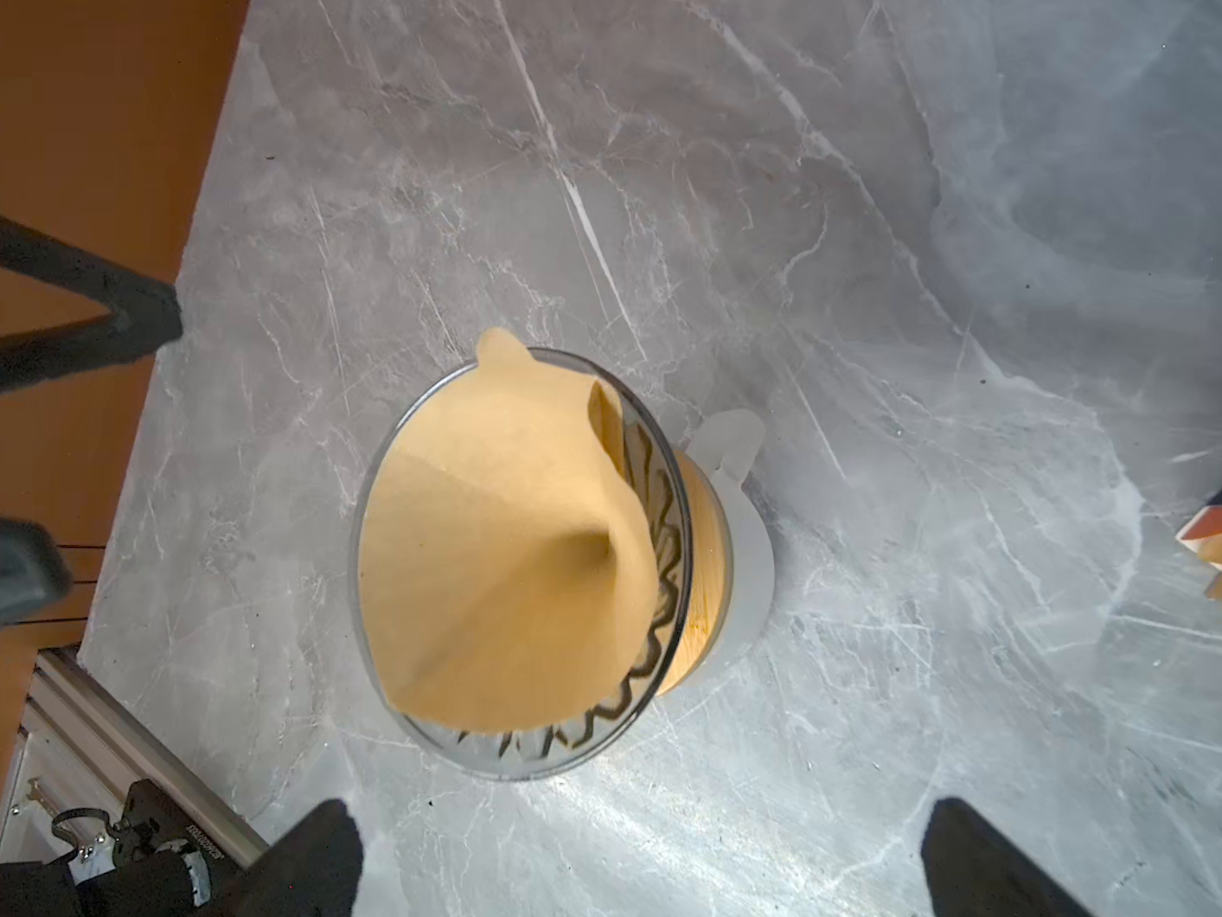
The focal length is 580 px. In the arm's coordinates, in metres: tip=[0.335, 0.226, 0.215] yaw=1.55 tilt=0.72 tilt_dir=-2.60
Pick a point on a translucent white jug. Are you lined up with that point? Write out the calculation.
Translucent white jug: pixel (751, 570)
Going straight down, the gripper lands at: (822, 658)
Offset right in the picture: about -0.027 m
Offset up in the picture: about 0.039 m
Picture right, in the arm's axes = (cos(yaw), sin(yaw)) = (cos(1.55), sin(1.55)) = (0.021, 1.000)
Picture up, in the arm's axes = (-sin(yaw), cos(yaw)) = (-1.000, 0.021)
Move = offset right * picture right + offset up * picture up = -0.027 * (0.021, 1.000) + 0.039 * (-1.000, 0.021) = (-0.040, -0.026) m
Target = tip + move = (0.335, 0.226) + (-0.040, -0.026) = (0.295, 0.200) m
Distance to move = sqrt((-0.040)^2 + (-0.026)^2) = 0.048 m
Lined up (within 0.02 m)? 0.048 >= 0.02, so no
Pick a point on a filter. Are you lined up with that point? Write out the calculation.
Filter: pixel (502, 533)
Going straight down, the gripper lands at: (822, 658)
Offset right in the picture: about -0.089 m
Offset up in the picture: about 0.052 m
Picture right, in the arm's axes = (cos(yaw), sin(yaw)) = (cos(1.55), sin(1.55)) = (0.021, 1.000)
Picture up, in the arm's axes = (-sin(yaw), cos(yaw)) = (-1.000, 0.021)
Move = offset right * picture right + offset up * picture up = -0.089 * (0.021, 1.000) + 0.052 * (-1.000, 0.021) = (-0.054, -0.088) m
Target = tip + move = (0.335, 0.226) + (-0.054, -0.088) = (0.281, 0.138) m
Distance to move = sqrt((-0.054)^2 + (-0.088)^2) = 0.103 m
Lined up (within 0.02 m)? 0.103 >= 0.02, so no
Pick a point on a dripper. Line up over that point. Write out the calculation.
Dripper: pixel (628, 704)
Going straight down, the gripper lands at: (822, 658)
Offset right in the picture: about -0.023 m
Offset up in the picture: about 0.009 m, after correcting for the viewing angle (in raw pixels, the point is below the landing spot)
Picture right, in the arm's axes = (cos(yaw), sin(yaw)) = (cos(1.55), sin(1.55)) = (0.021, 1.000)
Picture up, in the arm's axes = (-sin(yaw), cos(yaw)) = (-1.000, 0.021)
Move = offset right * picture right + offset up * picture up = -0.023 * (0.021, 1.000) + 0.009 * (-1.000, 0.021) = (-0.009, -0.023) m
Target = tip + move = (0.335, 0.226) + (-0.009, -0.023) = (0.326, 0.203) m
Distance to move = sqrt((-0.009)^2 + (-0.023)^2) = 0.025 m
Lined up before the move (within 0.02 m)? 0.025 >= 0.02, so no
